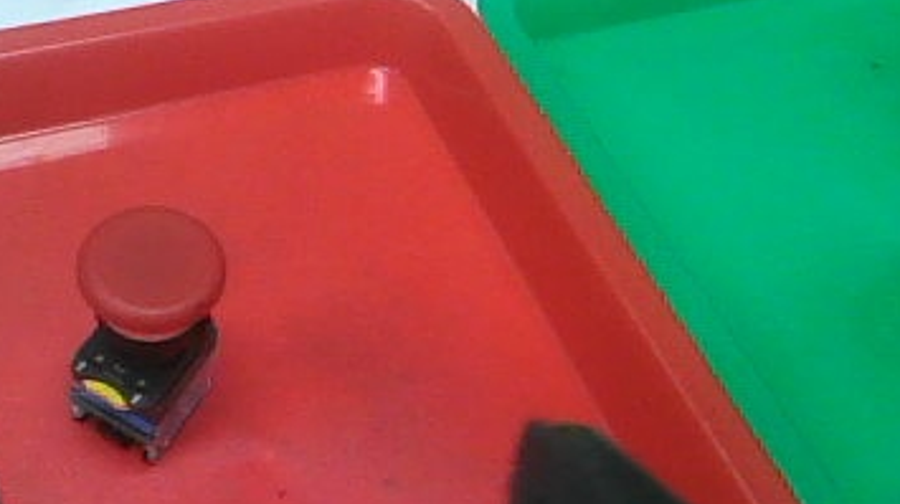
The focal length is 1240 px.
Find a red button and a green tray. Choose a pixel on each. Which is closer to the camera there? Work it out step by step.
Red button: pixel (150, 264), depth ≈ 31.7 cm
Green tray: pixel (769, 84), depth ≈ 49.3 cm
Compare the depths: 31.7 < 49.3
Closer to the camera: red button
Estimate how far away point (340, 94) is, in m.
0.464
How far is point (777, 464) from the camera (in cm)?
35.3
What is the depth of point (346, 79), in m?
0.469
